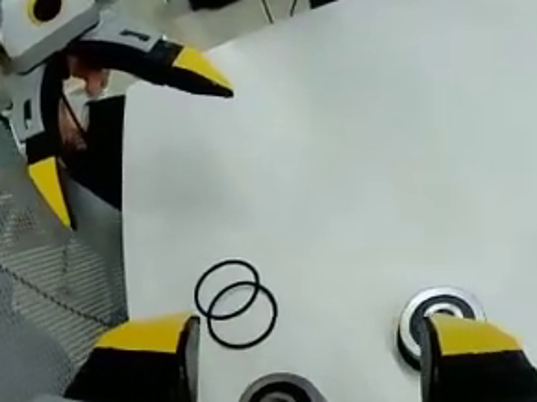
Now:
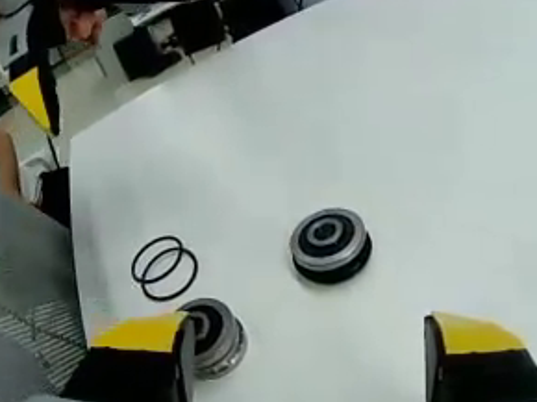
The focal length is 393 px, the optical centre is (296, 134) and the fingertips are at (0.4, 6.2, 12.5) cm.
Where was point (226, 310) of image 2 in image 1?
[317, 394]
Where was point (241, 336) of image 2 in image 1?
out of view
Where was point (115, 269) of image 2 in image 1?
[168, 278]
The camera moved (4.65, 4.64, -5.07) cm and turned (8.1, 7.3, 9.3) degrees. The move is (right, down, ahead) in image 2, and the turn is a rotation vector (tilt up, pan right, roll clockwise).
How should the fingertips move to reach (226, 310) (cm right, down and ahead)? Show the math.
In image 1: (317, 394)
Lens distortion: too large to triangulate
Depth: about 18.1 cm
Right of the camera: about -3.5 cm
Down from the camera: about 8.8 cm
From the fingertips = (right, down, depth) - fingertips = (-3.5, 8.8, 18.1) - (0.4, 6.2, 12.5) = (-3.9, 2.6, 5.6) cm
Between the fingers? no
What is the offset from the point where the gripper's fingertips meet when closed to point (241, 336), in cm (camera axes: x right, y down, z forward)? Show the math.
In image 1: out of view, so can't triangulate
Depth: about 17.7 cm
Right of the camera: about -2.8 cm
Down from the camera: about 10.1 cm
From the fingertips = (right, down, depth) - fingertips = (-2.8, 10.1, 17.7) - (0.4, 6.2, 12.5) = (-3.2, 3.9, 5.2) cm
Between the fingers? no
